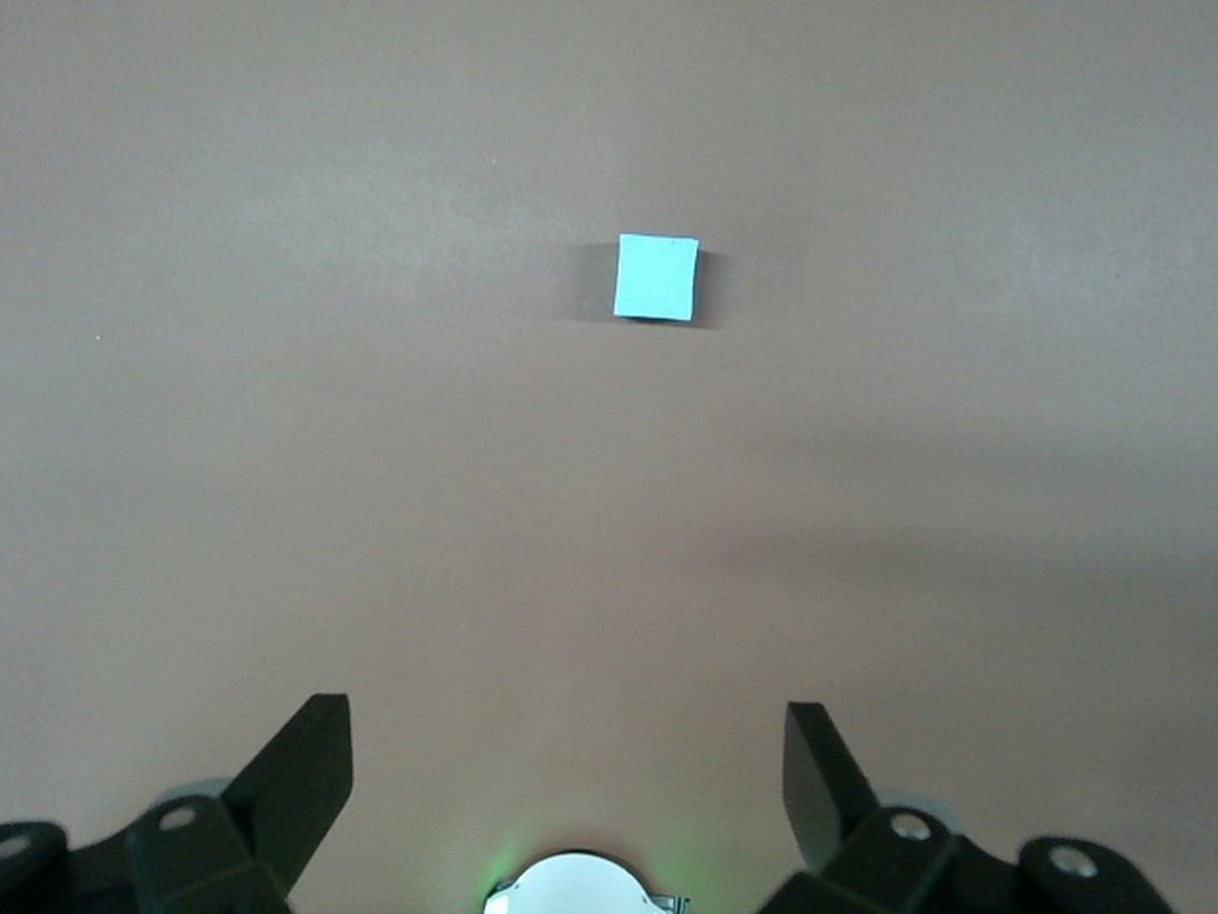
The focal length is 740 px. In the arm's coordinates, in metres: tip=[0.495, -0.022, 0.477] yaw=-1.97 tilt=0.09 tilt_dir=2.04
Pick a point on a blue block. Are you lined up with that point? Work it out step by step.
Blue block: pixel (653, 265)
Where the gripper would land: (636, 450)
Gap right in the image: about 0.016 m
Gap up in the image: about 0.147 m
Image right, in the arm's axes = (cos(yaw), sin(yaw)) = (cos(-1.97), sin(-1.97)) = (-0.389, -0.921)
Image up, in the arm's axes = (-sin(yaw), cos(yaw)) = (0.921, -0.389)
Move = gap right * image right + gap up * image up = 0.016 * (-0.389, -0.921) + 0.147 * (0.921, -0.389) = (0.129, -0.072) m
New position = tip + move = (0.495, -0.022) + (0.129, -0.072) = (0.624, -0.094) m
Length of the move = sqrt(0.129^2 + (-0.072)^2) = 0.148 m
Lined up (within 0.02 m)? 0.148 >= 0.02, so no
